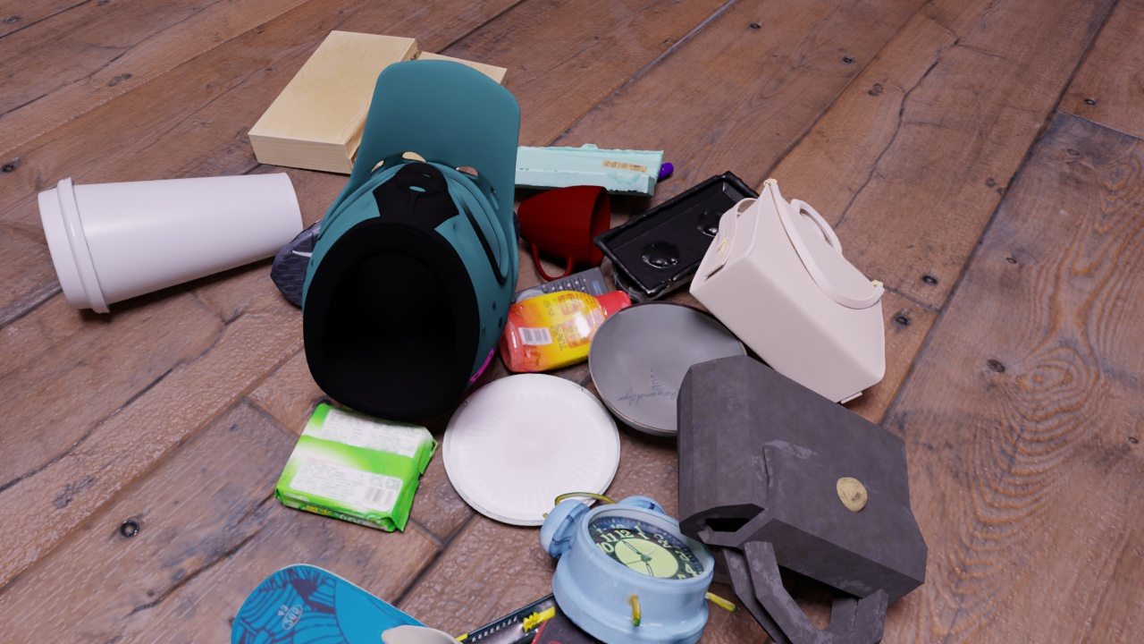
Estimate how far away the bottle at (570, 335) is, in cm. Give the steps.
Edges: (502, 335), (630, 304)
Actual size ≈ 12.8 cm
Size in the image = sqrt((630 - 502)^2 + (335 - 304)^2) = 132 px
Focal length ≈ 820 px
Depth = focal length * actual size / size in the image = 820 * 12.8 / 132 = 79.5 cm
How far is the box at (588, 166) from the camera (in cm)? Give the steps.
Edges: (516, 162), (660, 172)
Actual size ≈ 16.7 cm
Size in the image = sqrt((660 - 516)^2 + (172 - 162)^2) = 144 px
Depth = focal length * actual size / size in the image = 820 * 16.7 / 144 = 95.1 cm
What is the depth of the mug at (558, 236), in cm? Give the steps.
Edges: (558, 188), (558, 278)
Actual size ≈ 9.6 cm
Size in the image = 278 - 188 = 90 px
Depth = focal length * actual size / size in the image = 820 * 9.6 / 90 = 87.5 cm
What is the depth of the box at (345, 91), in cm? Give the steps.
Edges: (249, 138), (505, 70)
Actual size ≈ 33.5 cm
Size in the image = sqrt((505 - 249)^2 + (138 - 70)^2) = 265 px
Depth = focal length * actual size / size in the image = 820 * 33.5 / 265 = 103.7 cm
